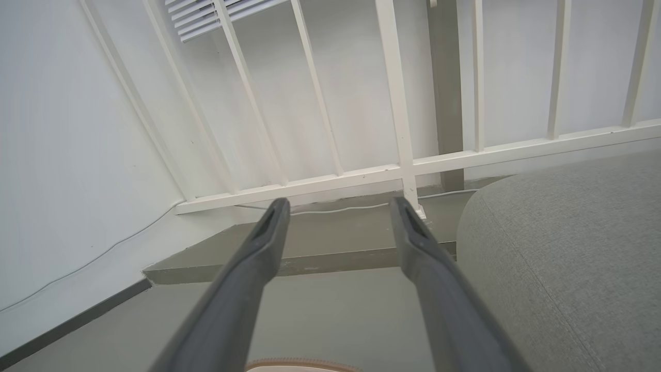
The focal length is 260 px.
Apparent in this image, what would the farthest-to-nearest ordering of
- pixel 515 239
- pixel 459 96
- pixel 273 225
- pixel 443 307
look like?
pixel 459 96
pixel 515 239
pixel 273 225
pixel 443 307

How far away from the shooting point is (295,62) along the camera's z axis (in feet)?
2.940

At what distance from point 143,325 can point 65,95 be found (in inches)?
29.33

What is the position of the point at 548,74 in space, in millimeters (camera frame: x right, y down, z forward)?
(637, -325, 711)

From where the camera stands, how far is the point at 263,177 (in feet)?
3.697

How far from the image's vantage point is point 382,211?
0.906 meters

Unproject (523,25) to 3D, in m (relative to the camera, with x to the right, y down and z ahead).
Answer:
(0.528, -0.435, 0.661)

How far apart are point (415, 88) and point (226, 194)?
0.774 m

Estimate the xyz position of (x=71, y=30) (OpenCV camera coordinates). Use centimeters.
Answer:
(-75.1, -45.2, 68.7)

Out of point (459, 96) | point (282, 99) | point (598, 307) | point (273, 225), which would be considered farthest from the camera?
point (282, 99)

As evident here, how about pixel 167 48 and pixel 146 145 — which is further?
pixel 146 145

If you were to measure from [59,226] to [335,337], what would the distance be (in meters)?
0.924

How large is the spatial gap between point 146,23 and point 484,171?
4.052ft

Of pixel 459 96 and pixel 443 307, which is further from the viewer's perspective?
pixel 459 96

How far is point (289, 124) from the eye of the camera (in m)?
1.001

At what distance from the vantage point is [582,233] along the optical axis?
0.887 feet

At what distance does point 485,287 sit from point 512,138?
68.0 cm

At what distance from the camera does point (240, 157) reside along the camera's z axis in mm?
1081

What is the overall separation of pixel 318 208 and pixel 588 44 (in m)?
0.942

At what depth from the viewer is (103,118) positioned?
0.773 m

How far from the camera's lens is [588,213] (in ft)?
0.944

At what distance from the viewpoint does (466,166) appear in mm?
713

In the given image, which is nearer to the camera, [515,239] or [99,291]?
[515,239]
